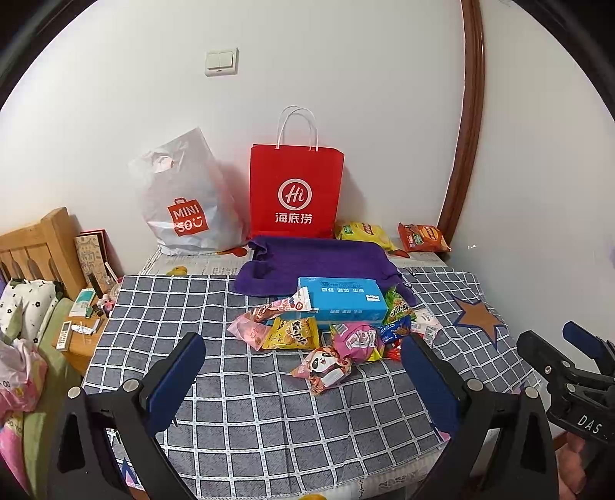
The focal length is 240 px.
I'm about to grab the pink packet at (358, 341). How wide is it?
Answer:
6.8 centimeters.
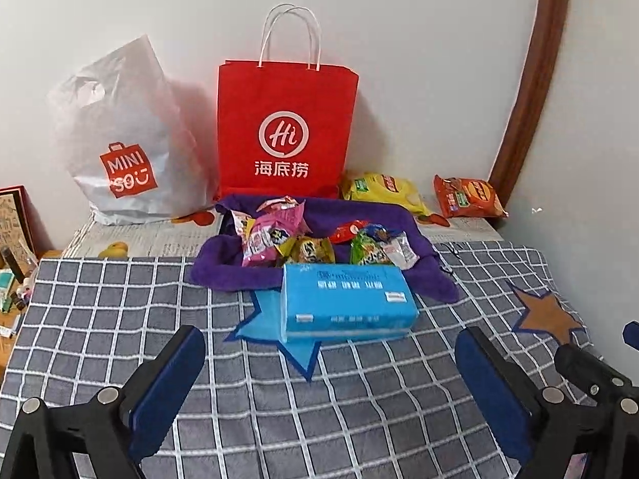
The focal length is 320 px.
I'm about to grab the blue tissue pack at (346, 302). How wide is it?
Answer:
9.1 centimeters.
